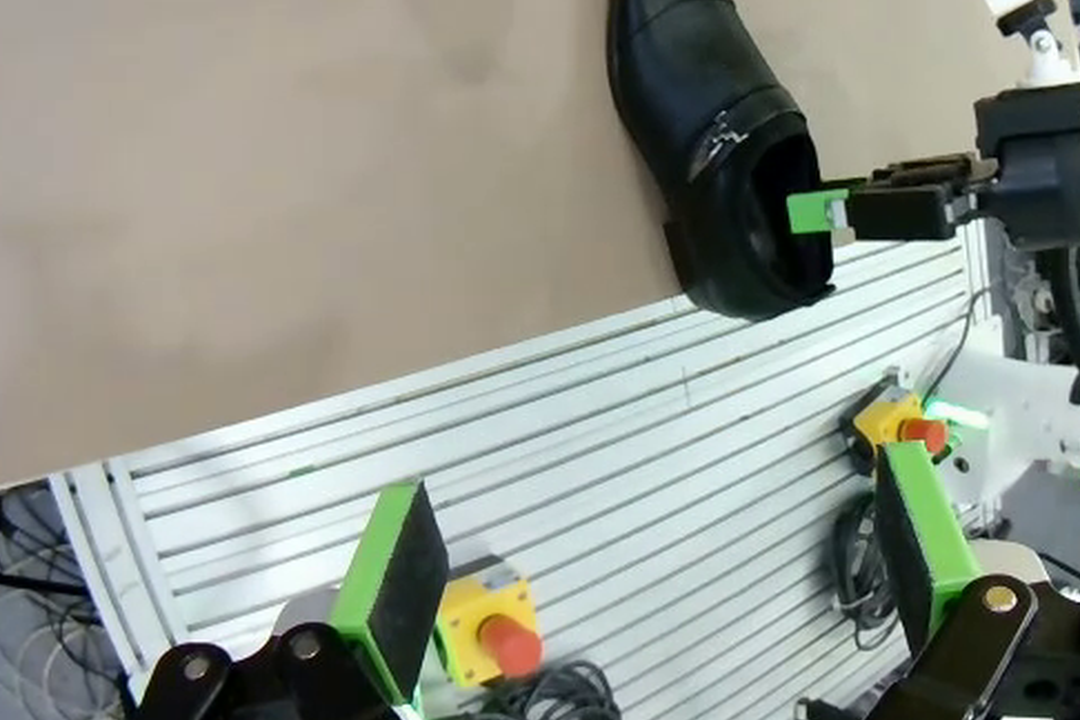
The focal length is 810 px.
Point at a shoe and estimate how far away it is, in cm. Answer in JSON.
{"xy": [718, 132], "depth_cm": 47.1}
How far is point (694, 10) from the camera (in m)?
0.494
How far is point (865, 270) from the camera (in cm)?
87.7
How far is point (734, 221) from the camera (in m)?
0.472
